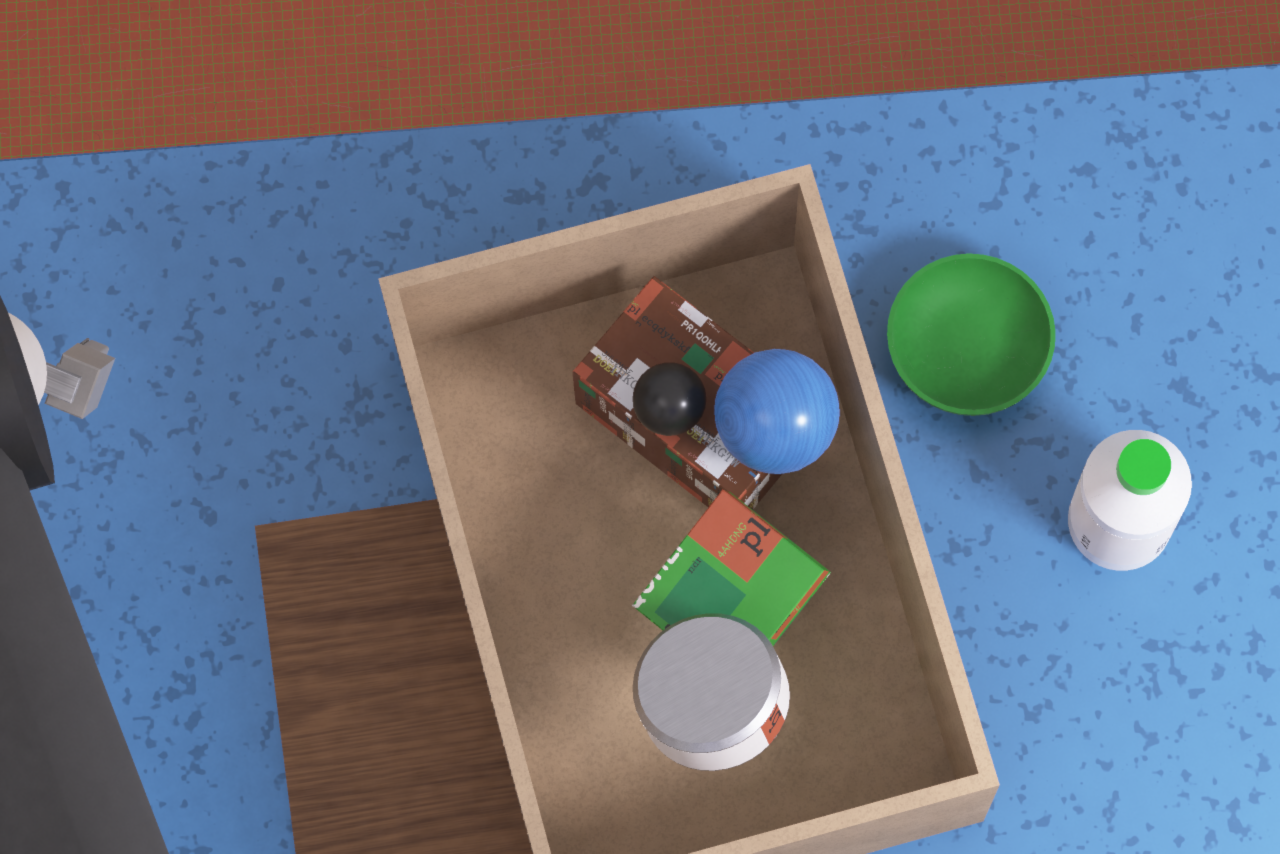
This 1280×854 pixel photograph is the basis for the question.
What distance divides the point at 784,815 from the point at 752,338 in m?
0.293

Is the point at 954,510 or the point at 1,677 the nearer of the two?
the point at 1,677

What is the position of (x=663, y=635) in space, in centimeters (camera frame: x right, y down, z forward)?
(1.3, 11.8, 214.2)

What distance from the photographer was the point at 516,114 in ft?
10.360

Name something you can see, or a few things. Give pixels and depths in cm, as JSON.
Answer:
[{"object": "ball", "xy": [776, 411], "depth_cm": 214.6}]

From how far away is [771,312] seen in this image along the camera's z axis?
7.577ft

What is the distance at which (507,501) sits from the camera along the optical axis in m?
2.280

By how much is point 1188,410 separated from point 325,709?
550mm

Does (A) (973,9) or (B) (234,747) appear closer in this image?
(B) (234,747)

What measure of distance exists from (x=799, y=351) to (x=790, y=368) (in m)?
0.147

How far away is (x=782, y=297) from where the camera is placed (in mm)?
2312

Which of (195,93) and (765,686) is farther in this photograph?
(195,93)

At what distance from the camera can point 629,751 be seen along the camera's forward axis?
2238 millimetres

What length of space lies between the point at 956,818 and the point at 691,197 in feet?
1.282

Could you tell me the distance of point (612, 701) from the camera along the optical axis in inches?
88.42

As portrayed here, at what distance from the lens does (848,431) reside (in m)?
2.289

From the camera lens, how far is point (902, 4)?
3180 millimetres

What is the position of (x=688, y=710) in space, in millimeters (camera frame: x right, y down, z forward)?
(27, 158, 2117)
